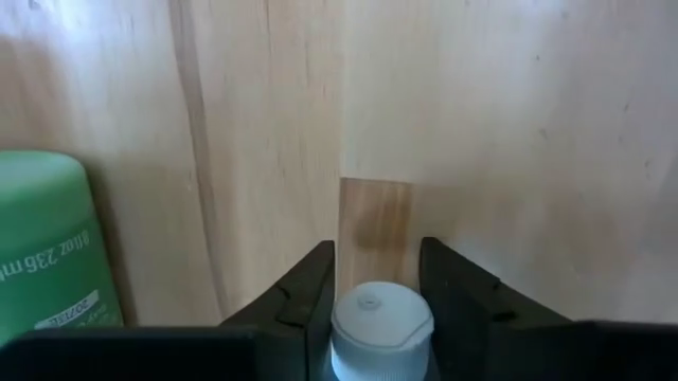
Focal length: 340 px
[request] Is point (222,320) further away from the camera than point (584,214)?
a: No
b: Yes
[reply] b
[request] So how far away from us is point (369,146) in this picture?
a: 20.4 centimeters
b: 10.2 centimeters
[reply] b
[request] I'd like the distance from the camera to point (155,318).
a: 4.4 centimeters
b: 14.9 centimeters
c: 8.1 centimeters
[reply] b
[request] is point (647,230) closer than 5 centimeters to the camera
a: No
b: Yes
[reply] a
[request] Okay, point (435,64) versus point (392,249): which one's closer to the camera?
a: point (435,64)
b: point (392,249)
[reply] a
